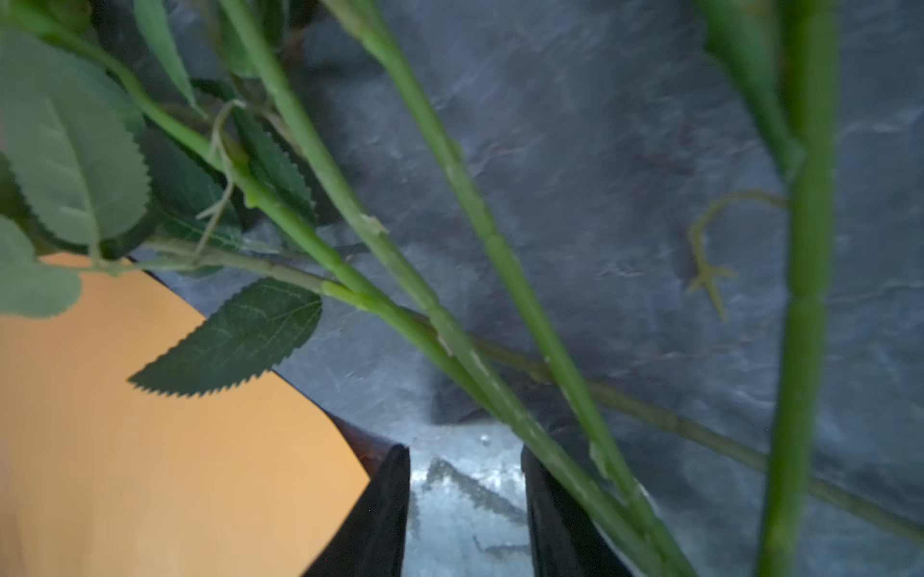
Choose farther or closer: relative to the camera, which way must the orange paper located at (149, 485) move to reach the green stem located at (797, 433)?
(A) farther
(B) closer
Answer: B
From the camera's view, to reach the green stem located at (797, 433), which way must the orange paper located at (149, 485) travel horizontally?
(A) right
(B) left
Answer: A
